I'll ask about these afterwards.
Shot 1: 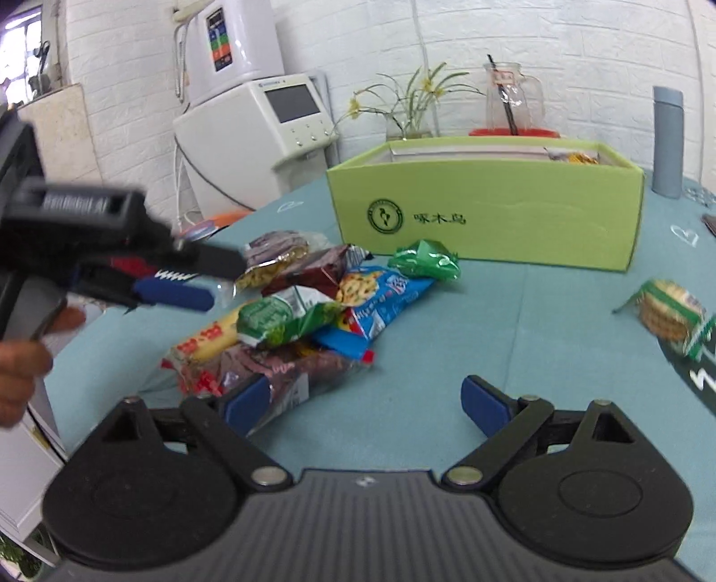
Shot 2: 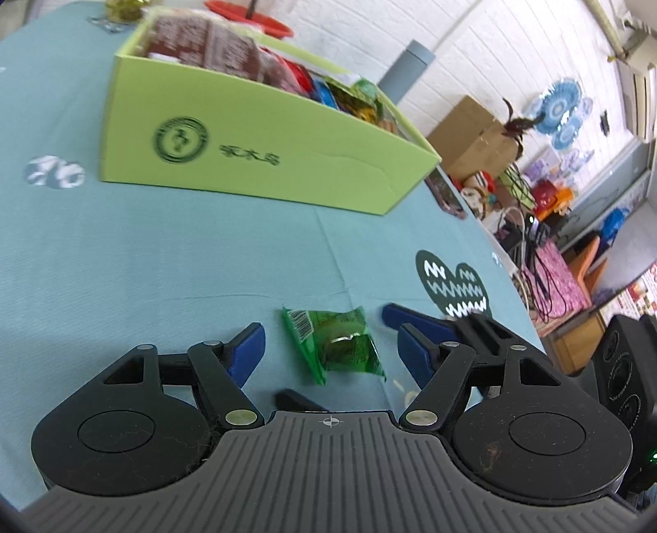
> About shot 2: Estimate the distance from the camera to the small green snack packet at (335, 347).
About 6.5 inches
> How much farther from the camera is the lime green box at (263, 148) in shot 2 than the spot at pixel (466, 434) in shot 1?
1.8 inches
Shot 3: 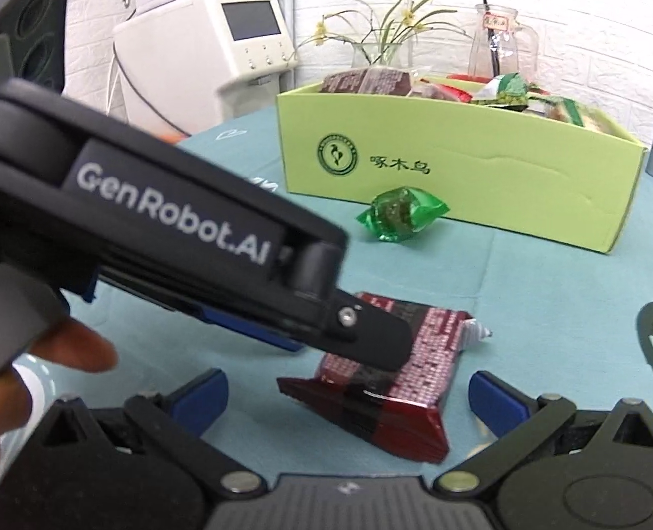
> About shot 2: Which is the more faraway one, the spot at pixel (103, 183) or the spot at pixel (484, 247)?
The spot at pixel (484, 247)
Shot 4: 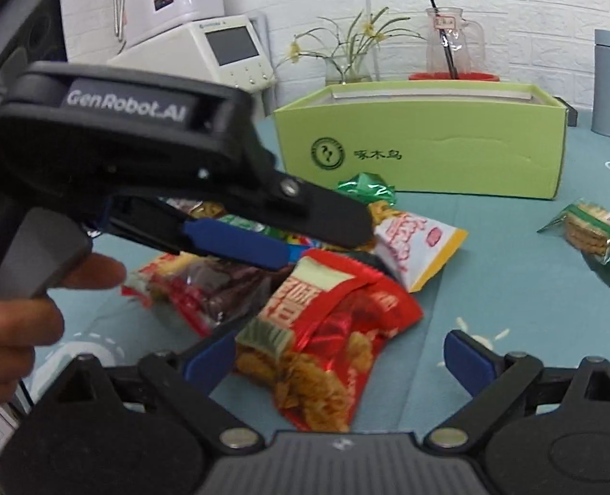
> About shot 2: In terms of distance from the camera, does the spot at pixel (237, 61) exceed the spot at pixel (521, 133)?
No
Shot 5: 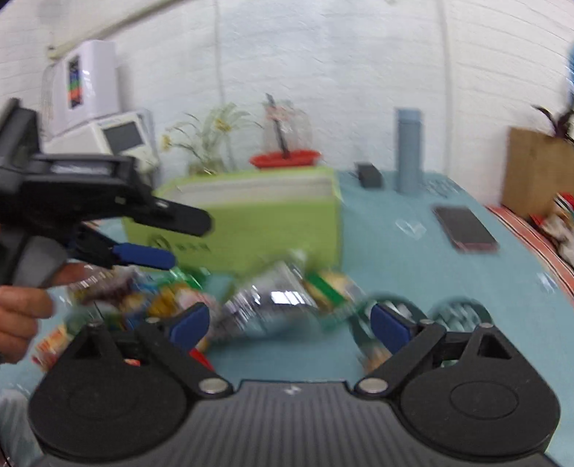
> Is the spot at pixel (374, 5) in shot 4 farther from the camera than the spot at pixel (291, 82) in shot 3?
No
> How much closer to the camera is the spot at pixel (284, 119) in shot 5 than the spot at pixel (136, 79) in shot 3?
5.3 inches
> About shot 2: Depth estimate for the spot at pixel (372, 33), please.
About 23.7 inches
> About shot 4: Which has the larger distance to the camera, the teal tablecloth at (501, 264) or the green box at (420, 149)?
The green box
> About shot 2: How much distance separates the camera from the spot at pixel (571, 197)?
About 53.7 inches
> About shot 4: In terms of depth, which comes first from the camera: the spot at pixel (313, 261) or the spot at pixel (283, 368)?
The spot at pixel (283, 368)
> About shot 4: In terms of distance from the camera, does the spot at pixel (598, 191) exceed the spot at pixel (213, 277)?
Yes
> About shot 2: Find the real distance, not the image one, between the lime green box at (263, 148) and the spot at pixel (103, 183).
About 4.6 inches
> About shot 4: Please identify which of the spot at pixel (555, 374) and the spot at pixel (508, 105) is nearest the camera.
The spot at pixel (555, 374)
